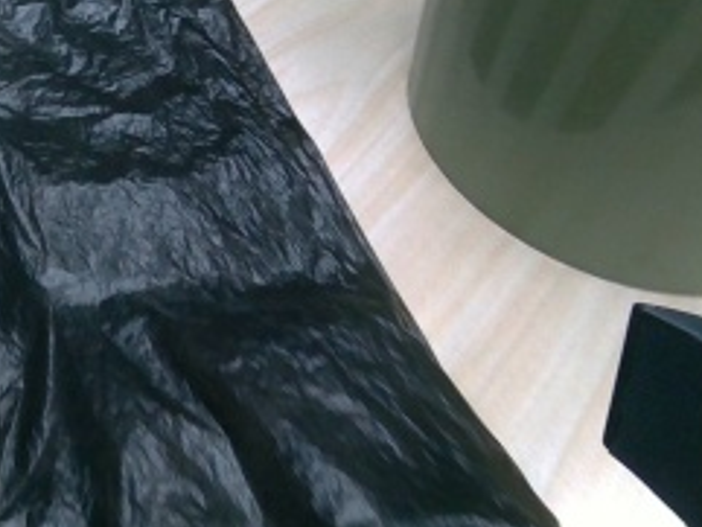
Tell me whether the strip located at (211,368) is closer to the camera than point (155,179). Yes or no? yes
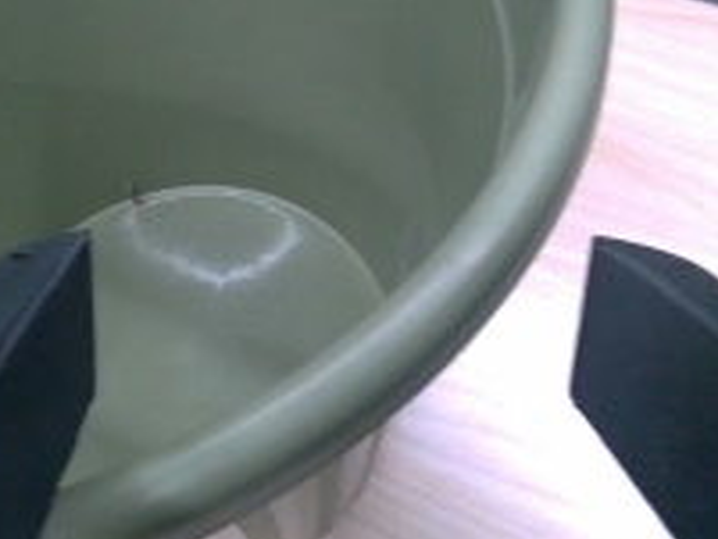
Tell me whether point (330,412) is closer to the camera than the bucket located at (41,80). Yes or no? yes
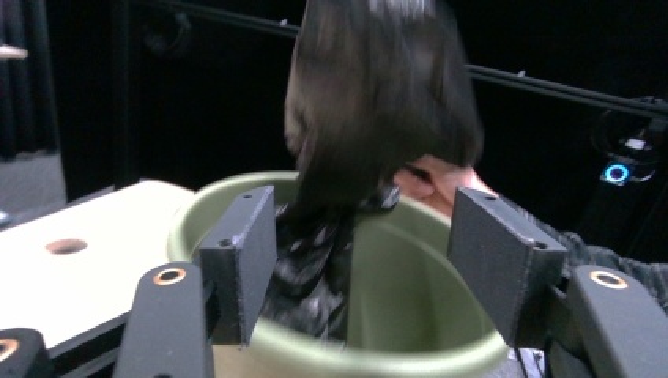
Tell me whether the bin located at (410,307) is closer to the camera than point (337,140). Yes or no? no
